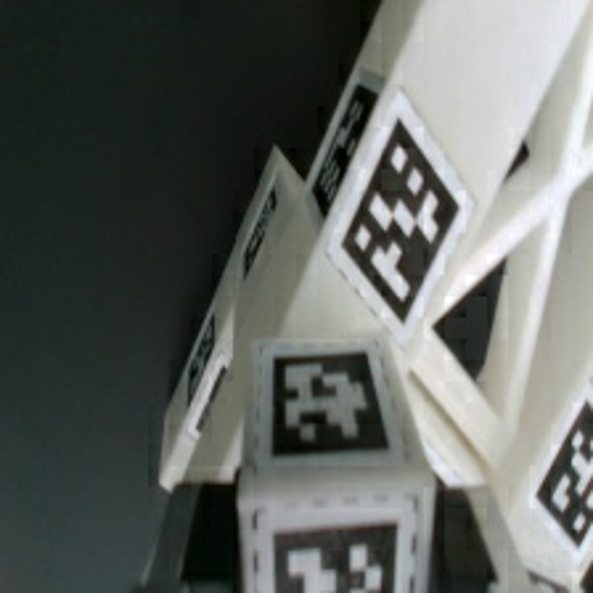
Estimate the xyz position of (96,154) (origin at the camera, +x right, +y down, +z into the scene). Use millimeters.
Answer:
(-87, -33, 179)

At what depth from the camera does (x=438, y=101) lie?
0.293 ft

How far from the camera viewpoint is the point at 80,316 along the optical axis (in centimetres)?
19.1

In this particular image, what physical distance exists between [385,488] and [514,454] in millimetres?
77

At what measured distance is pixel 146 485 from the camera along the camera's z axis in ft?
0.69

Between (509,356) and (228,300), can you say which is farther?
(228,300)

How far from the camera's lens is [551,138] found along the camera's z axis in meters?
0.11

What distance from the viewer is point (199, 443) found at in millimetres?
116

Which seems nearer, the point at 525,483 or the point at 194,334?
the point at 525,483

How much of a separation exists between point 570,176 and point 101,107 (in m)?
0.17

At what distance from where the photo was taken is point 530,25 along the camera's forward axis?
0.290ft

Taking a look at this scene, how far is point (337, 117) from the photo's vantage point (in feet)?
0.37

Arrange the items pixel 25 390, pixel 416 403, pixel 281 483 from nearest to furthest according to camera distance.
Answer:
1. pixel 281 483
2. pixel 416 403
3. pixel 25 390

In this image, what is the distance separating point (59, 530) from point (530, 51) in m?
0.23

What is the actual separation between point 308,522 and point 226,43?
0.464 ft

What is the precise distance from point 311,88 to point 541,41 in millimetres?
108

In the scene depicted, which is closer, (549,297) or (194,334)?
(549,297)

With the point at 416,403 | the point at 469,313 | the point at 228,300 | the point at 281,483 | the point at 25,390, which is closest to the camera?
the point at 281,483

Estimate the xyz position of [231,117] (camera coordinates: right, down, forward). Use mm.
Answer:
(-30, -43, 183)

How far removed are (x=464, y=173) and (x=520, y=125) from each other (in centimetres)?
1.3

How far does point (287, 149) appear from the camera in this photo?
0.19 meters

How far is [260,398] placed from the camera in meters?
0.07

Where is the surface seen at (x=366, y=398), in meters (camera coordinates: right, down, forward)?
(0.012, 0.011, 0.075)
